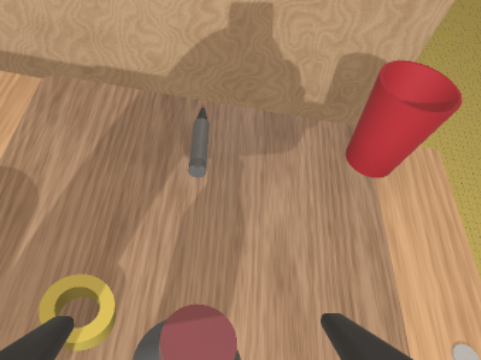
> Find the offset of the coin from the fingertip point, expressed in the gripper frame.
Should be 8.6in to the right, 4.6in down and 6.3in forward.
> What move in the plane at right angles to the fingers makes the tool tip face the cup head-on?
Correction is 7.0in to the right and 2.8in up.
> Is the gripper currently to the right of the roll of tape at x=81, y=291, so that it must move left?
Yes.
> Say whether the marker at x=199, y=145 is less than 4in from the pincer tips.
No.
> Measure the gap from the fingertips to the spot at x=444, y=261.
Looks like 13.1in.
